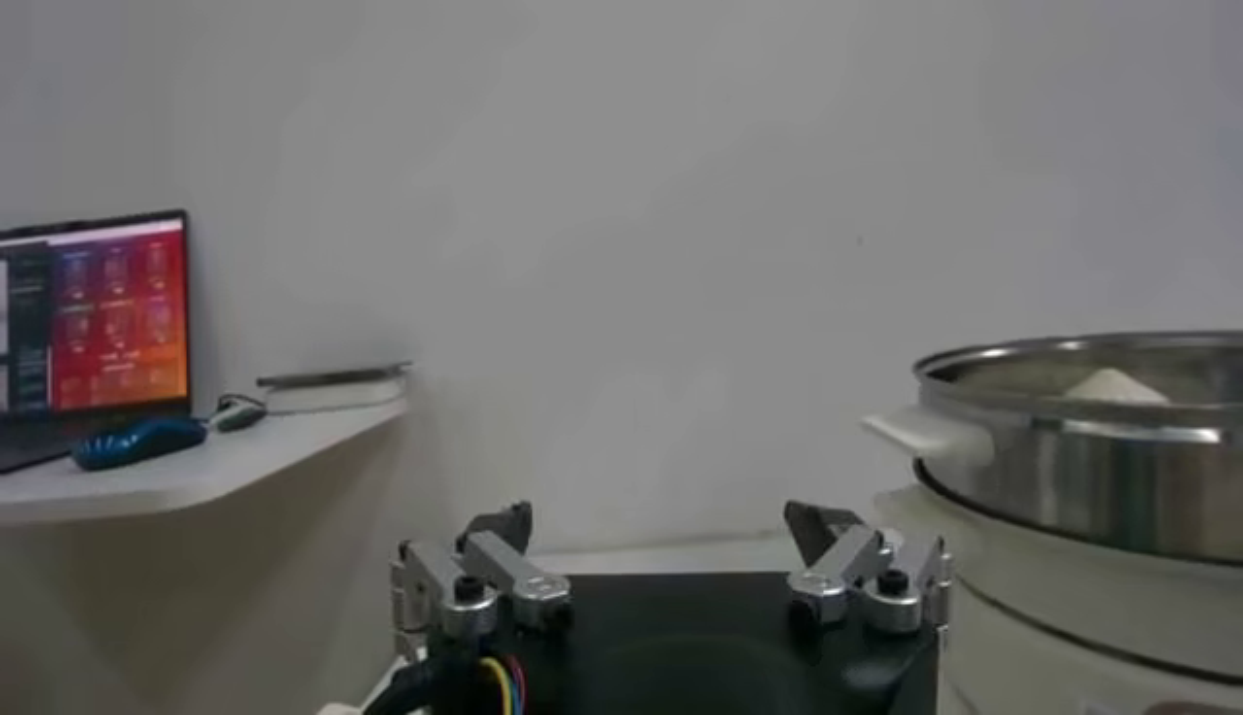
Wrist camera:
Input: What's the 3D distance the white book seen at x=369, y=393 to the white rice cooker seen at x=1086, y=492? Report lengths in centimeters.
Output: 61.6 cm
